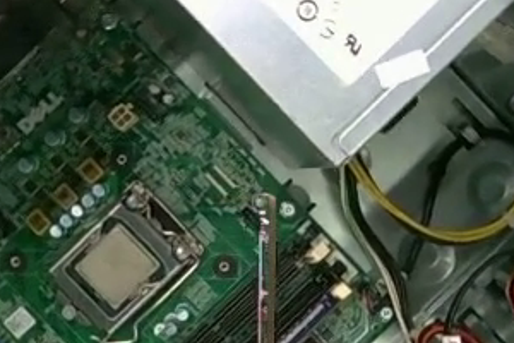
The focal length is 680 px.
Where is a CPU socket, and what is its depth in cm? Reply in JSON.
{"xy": [139, 252], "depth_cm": 34.0}
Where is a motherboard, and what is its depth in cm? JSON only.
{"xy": [24, 311], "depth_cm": 34.4}
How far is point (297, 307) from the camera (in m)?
0.338
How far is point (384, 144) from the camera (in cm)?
35.7
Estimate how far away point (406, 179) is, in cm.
35.7
